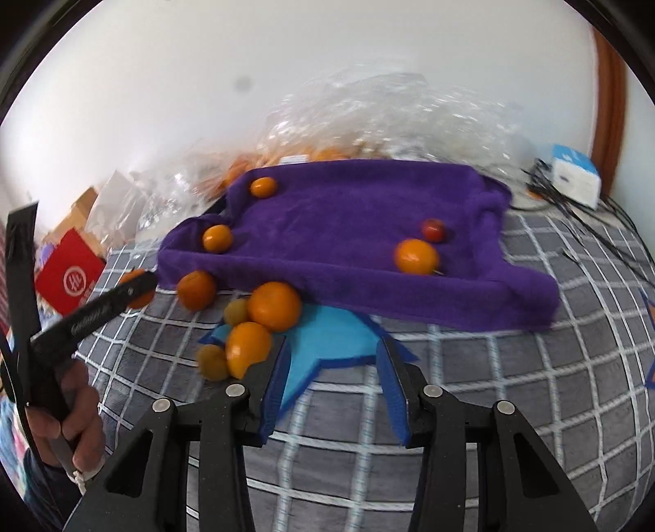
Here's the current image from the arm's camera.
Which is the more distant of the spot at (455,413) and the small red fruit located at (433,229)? the small red fruit located at (433,229)
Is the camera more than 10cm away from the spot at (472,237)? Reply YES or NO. YES
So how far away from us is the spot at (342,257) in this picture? Somewhere near 22.8cm.
